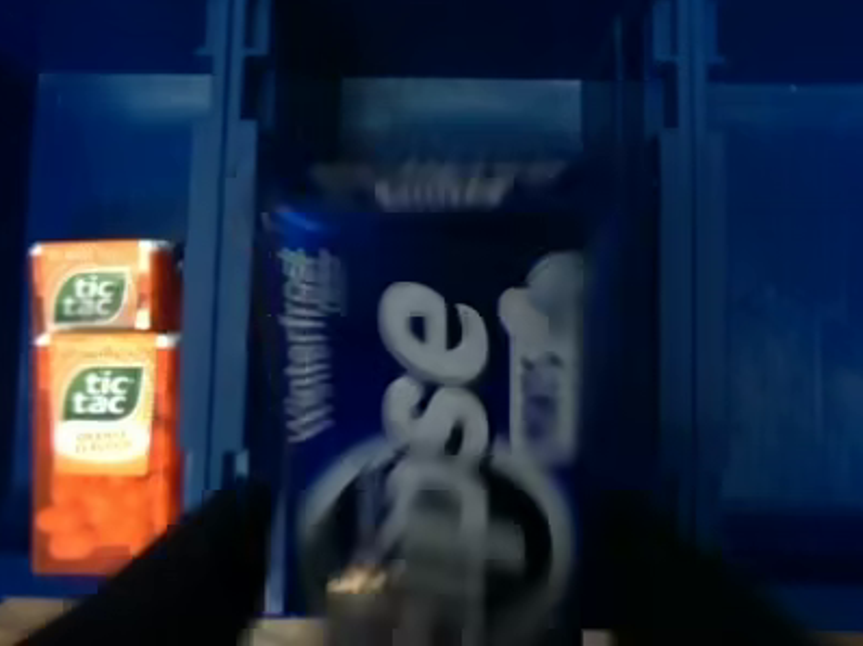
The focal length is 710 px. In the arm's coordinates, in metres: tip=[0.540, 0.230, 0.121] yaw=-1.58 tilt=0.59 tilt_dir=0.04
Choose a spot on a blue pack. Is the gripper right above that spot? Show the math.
Blue pack: pixel (445, 432)
Spot straight below the gripper: (443, 480)
Offset right in the image: about 0.001 m
Offset up in the image: about 0.008 m
Image right, in the arm's axes = (cos(yaw), sin(yaw)) = (cos(-1.58), sin(-1.58)) = (-0.009, -1.000)
Image up, in the arm's axes = (-sin(yaw), cos(yaw)) = (1.000, -0.009)
Move = offset right * image right + offset up * image up = 0.001 * (-0.009, -1.000) + 0.008 * (1.000, -0.009) = (0.008, -0.001) m
Target = tip + move = (0.540, 0.230) + (0.008, -0.001) = (0.548, 0.229) m
Length of the move = sqrt(0.008^2 + (-0.001)^2) = 0.008 m
Lined up (within 0.02 m)? 0.008 < 0.02, so yes
